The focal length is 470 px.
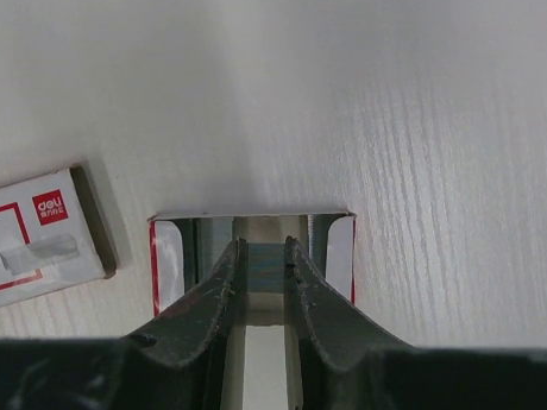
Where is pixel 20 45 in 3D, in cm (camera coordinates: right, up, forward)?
(-8.5, 5.4, 15.5)

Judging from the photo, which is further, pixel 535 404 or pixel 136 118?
pixel 136 118

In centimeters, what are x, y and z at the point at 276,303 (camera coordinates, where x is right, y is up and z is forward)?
(0.1, -2.6, 12.6)

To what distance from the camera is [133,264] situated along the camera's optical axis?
0.167 meters

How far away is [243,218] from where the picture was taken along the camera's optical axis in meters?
0.161

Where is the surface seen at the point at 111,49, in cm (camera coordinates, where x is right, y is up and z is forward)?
(-5.5, 5.3, 15.5)

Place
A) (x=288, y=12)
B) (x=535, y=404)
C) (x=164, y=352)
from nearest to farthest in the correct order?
(x=535, y=404) → (x=164, y=352) → (x=288, y=12)

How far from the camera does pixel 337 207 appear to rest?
0.164m

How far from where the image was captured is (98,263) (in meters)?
0.157

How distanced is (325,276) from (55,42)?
120 mm

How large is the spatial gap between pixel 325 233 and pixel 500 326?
0.076 m

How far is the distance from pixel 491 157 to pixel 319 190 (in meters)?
0.062

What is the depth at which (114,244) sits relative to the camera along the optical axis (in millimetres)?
166

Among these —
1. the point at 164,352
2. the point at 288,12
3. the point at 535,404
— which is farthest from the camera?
the point at 288,12

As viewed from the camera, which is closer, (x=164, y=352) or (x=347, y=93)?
(x=164, y=352)

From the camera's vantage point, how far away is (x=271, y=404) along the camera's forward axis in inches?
6.93

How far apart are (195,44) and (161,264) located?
0.075 meters

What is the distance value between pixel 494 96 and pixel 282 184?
0.079m

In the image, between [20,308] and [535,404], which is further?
[20,308]

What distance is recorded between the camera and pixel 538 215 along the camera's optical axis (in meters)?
0.164

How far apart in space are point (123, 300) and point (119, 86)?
0.248 ft

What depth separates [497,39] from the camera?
155mm

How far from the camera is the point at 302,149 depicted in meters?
0.161
